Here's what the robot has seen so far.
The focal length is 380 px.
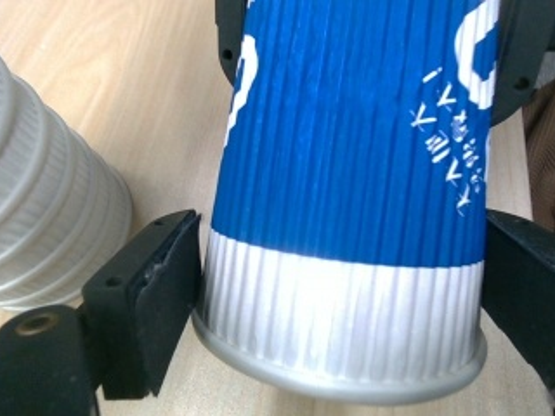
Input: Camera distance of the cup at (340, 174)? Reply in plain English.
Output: Around 0.062 m.
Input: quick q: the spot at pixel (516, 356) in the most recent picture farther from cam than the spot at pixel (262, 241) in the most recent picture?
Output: yes
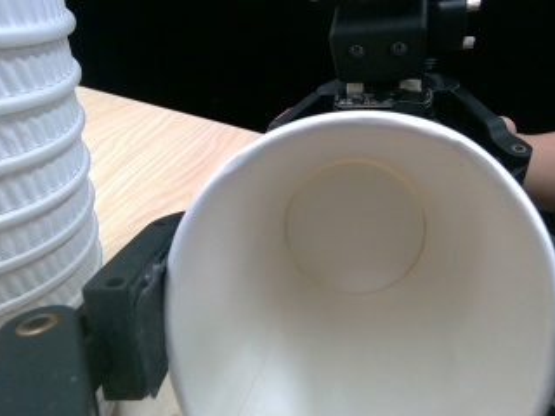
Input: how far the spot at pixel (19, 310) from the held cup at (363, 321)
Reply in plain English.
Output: 0.107 m or so.
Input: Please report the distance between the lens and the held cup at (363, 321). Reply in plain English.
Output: Roughly 0.117 m from the viewpoint.
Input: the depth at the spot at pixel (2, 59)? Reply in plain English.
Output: 0.092 m, roughly.
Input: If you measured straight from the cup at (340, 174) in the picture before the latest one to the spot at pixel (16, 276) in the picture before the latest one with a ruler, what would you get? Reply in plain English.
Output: approx 0.131 m
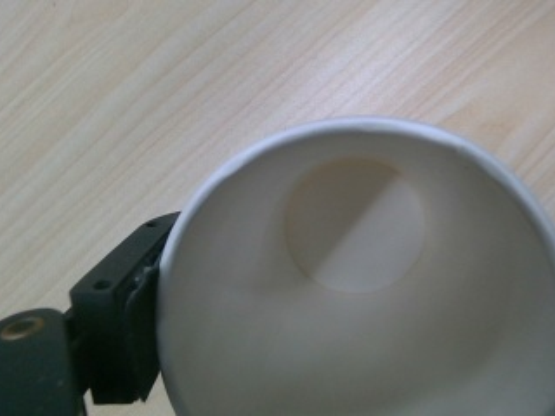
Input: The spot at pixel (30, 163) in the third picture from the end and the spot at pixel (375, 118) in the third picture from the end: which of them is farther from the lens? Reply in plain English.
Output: The spot at pixel (30, 163) in the third picture from the end is the more distant one.
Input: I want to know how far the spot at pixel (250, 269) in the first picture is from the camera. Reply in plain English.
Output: The depth is 0.075 m.
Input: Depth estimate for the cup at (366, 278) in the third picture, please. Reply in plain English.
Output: Its depth is about 0.154 m.
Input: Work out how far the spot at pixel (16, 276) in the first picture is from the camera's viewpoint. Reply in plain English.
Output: About 0.138 m.
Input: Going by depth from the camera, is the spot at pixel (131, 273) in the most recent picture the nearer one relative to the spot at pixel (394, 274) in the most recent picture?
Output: yes
